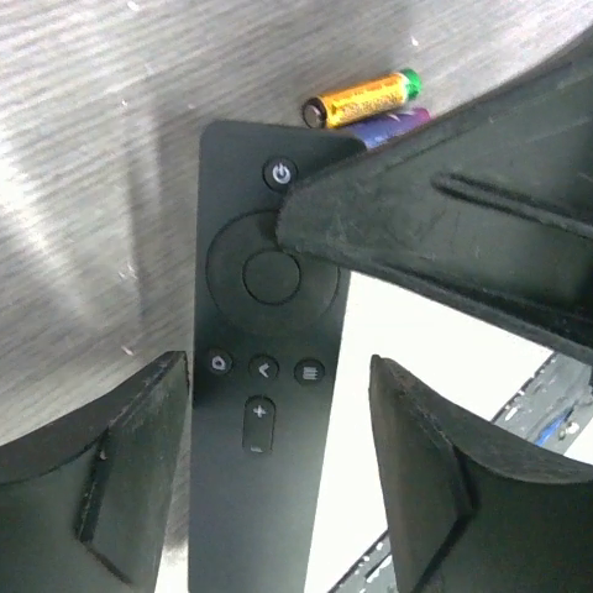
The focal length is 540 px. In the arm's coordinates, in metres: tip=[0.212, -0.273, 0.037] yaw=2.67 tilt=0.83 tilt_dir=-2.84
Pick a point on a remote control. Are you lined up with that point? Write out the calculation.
Remote control: at (262, 371)
Where the gripper would land, going straight down: (274, 363)
Offset right in the picture ≈ -0.010 m
Offset up in the picture ≈ 0.004 m
Picture right, in the arm's axes = (cos(yaw), sin(yaw)) = (cos(2.67), sin(2.67)) = (-0.891, 0.454)
Picture up, in the arm's axes = (-sin(yaw), cos(yaw)) = (-0.454, -0.891)
Move = offset right · picture right + offset up · picture up = -0.010 · (-0.891, 0.454) + 0.004 · (-0.454, -0.891) = (0.007, -0.008) m
Target = tip + move = (0.212, -0.273) + (0.007, -0.008) = (0.219, -0.281) m
Length of the move = √(0.007² + (-0.008)²) = 0.011 m
Lined up (within 0.02 m)? 0.011 < 0.02, so yes
